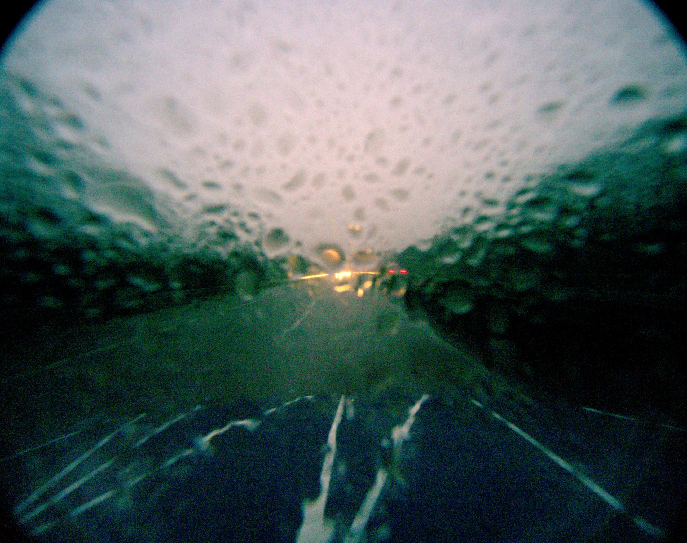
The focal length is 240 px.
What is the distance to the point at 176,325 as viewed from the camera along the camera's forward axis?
8.46 m

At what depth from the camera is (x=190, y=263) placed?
36.4 metres

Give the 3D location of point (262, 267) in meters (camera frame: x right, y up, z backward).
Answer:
(-23.58, 1.91, -69.06)

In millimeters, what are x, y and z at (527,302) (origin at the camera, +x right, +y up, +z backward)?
(4477, -692, -5900)

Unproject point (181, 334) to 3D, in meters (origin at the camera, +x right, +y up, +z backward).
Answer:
(-4.80, -1.76, -7.08)

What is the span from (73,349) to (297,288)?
66.1 ft

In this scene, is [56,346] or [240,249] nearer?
[56,346]

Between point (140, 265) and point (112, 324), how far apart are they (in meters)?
34.4

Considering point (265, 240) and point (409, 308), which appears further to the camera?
point (265, 240)

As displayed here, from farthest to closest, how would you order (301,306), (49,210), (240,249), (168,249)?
(240,249)
(168,249)
(49,210)
(301,306)

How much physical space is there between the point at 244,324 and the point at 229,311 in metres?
3.57

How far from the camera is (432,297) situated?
12.0 meters

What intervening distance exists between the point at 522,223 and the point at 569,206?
7.13 metres

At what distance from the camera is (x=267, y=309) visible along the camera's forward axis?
37.4ft

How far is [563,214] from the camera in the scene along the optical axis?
4089 centimetres

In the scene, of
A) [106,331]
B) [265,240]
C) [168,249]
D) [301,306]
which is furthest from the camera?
[265,240]

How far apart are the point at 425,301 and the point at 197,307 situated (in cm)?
1229

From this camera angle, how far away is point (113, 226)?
37.2m

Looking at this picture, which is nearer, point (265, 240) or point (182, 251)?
point (182, 251)

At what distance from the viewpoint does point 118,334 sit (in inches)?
293

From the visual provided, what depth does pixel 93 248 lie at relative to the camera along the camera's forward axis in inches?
1484

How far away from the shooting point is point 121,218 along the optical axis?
3995cm

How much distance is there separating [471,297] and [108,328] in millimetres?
12109
